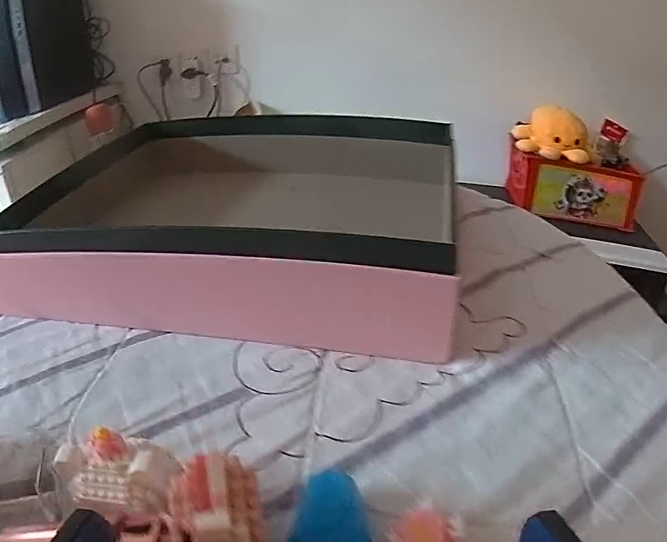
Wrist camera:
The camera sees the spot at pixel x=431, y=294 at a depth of 8.1 inches.
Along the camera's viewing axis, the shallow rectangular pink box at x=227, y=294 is 8.9 inches out.
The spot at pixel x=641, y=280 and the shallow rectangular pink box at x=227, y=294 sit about 43.4 inches from each other.
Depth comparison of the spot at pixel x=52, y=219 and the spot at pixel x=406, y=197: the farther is the spot at pixel x=406, y=197.
